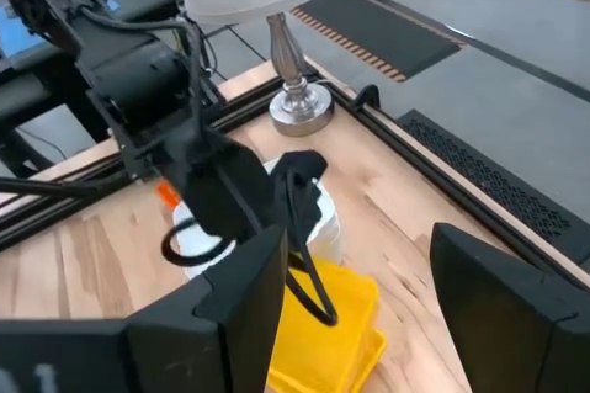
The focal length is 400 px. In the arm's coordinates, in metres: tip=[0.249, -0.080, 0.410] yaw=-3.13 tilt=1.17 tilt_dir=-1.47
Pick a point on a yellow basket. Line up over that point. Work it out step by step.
Yellow basket: at (324, 357)
Going straight down, the gripper lands: below the image
Gap right in the image: about -0.087 m
Gap up in the image: about 0.125 m
Image right, in the arm's axes = (cos(yaw), sin(yaw)) = (cos(-3.13), sin(-3.13)) = (-1.000, -0.012)
Image up, in the arm's axes = (-sin(yaw), cos(yaw)) = (0.012, -1.000)
Move = gap right * image right + gap up * image up = -0.087 * (-1.000, -0.012) + 0.125 * (0.012, -1.000) = (0.088, -0.124) m
New position = tip + move = (0.249, -0.080) + (0.088, -0.124) = (0.337, -0.204) m
Distance to move = sqrt(0.088^2 + (-0.124)^2) = 0.152 m
Lined up before the move (within 0.02 m)? 0.152 >= 0.02, so no
